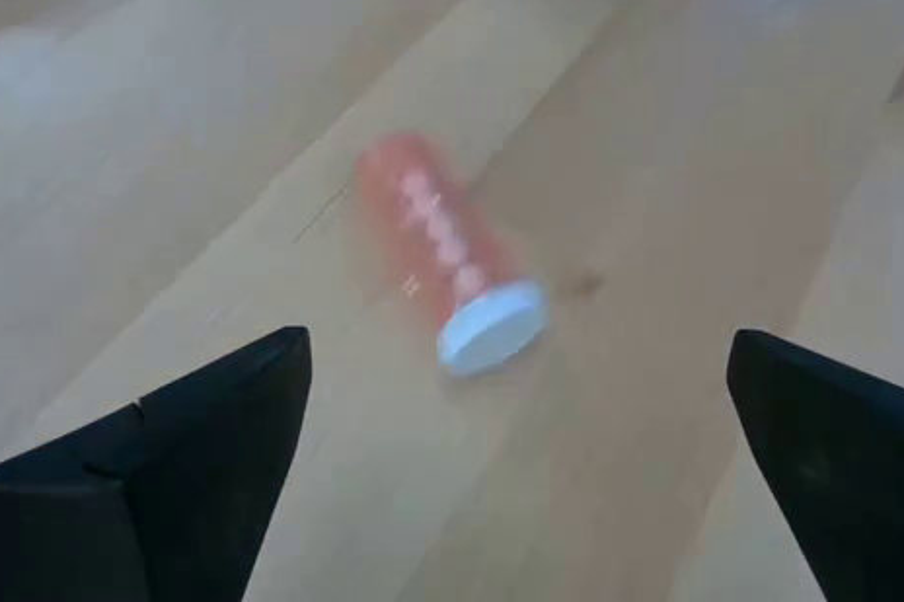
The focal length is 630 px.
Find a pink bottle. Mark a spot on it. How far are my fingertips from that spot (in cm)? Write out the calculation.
Where the fingertips would meet: pixel (519, 368), depth ≈ 11.0 cm
Pink bottle: pixel (447, 256), depth ≈ 17.2 cm
Ahead = object depth - fingertip depth = 17.2 - 11.0 = 6.2 cm
Right of the fingertips ≈ -1.4 cm
Down from the fingertips ≈ -2.0 cm
Distance = sqrt(ahead^2 + right^2 + down^2) = sqrt(6.2^2 + (-1.4)^2 + (-2.0)^2) = 6.7 cm
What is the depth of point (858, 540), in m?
0.076
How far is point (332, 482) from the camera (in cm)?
14.4
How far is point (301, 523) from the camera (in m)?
0.140
